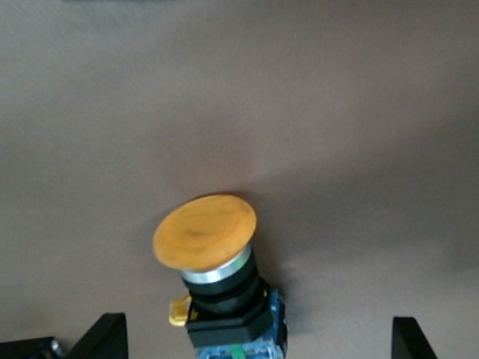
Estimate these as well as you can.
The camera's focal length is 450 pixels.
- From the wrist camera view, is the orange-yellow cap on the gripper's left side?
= yes
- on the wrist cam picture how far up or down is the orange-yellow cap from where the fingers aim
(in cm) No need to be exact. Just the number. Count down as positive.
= -3
